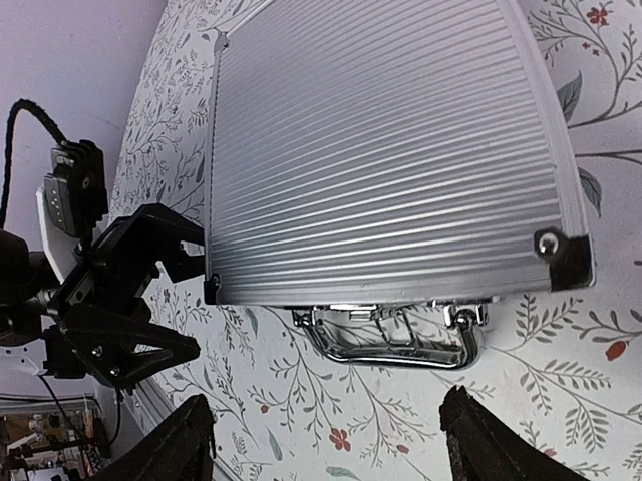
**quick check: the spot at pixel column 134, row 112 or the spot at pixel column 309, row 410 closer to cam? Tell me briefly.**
The spot at pixel column 309, row 410.

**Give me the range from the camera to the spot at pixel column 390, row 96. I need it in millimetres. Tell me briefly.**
I'd say 130 mm.

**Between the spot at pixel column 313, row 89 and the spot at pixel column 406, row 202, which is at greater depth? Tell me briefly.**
The spot at pixel column 313, row 89 is the farther one.

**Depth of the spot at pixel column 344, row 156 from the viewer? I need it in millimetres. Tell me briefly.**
143 mm.

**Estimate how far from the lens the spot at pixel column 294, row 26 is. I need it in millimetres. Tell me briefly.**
Looks like 174 mm.

